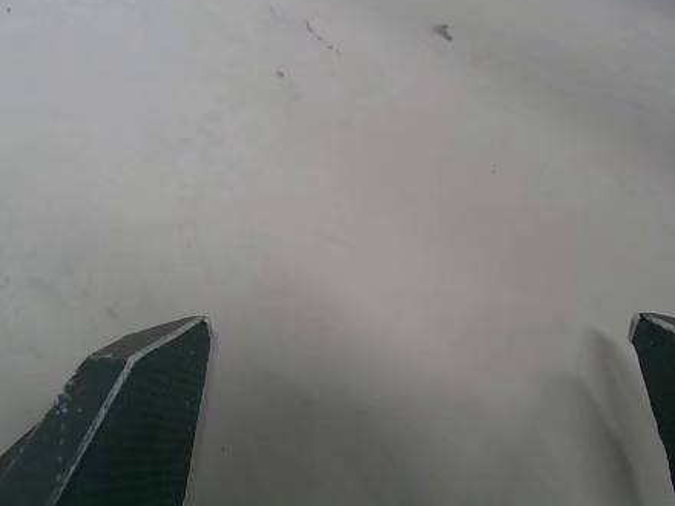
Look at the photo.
**Find out if the spot at pixel (289, 184) is farther than 6.7 centimeters from the camera
Answer yes or no.**
yes

**Give the depth of the spot at pixel (175, 157) relative to the camera. Answer in a sentence.**
I'd estimate 14.5 centimeters.

**Between the spot at pixel (284, 203) and the spot at pixel (256, 414), which is further from where the shot was taken? Tell me briefly.**
Probably the spot at pixel (284, 203).

**What distance is the spot at pixel (209, 468) from the camera at? Answer in a sentence.**
The camera is 9.6 centimeters from the spot at pixel (209, 468).

**Estimate the real-world distance between the spot at pixel (214, 289) and the spot at pixel (256, 414). Tell me briefly.**
2.9 centimeters or so.

**Give me the direct distance from the spot at pixel (209, 468) to the spot at pixel (284, 203). Answer in a sentence.**
The distance is about 6.1 centimeters.

**At what distance from the camera does the spot at pixel (214, 289) appear? Answer in a sentence.**
It's about 12.0 centimeters away.

